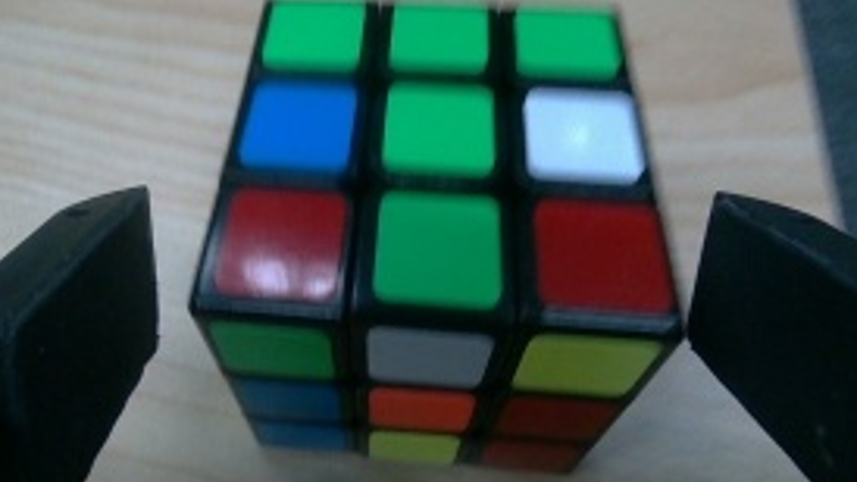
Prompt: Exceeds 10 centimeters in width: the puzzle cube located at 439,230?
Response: nope

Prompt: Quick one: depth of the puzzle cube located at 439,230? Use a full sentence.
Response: The distance from the camera to the puzzle cube located at 439,230 comes out to 8.2 centimeters.

